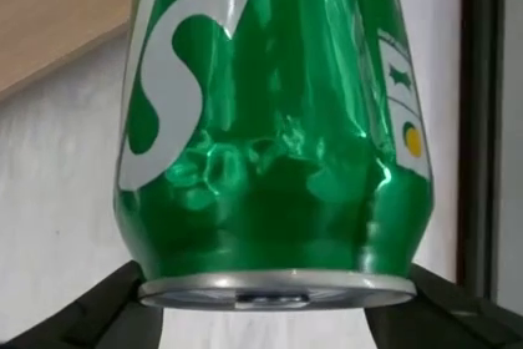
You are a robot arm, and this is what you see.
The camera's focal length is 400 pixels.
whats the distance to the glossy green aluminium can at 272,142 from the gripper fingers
Roughly 4.8 centimetres.
